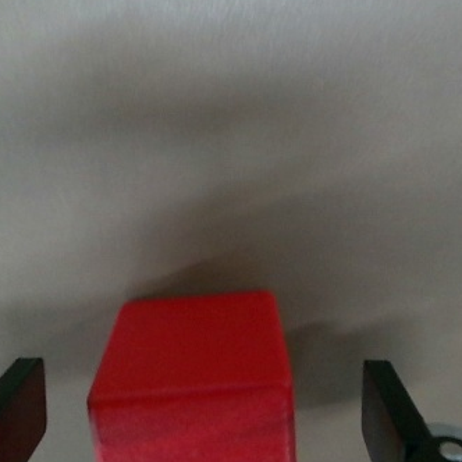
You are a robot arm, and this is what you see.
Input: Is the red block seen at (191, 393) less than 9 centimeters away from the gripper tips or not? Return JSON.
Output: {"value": true}
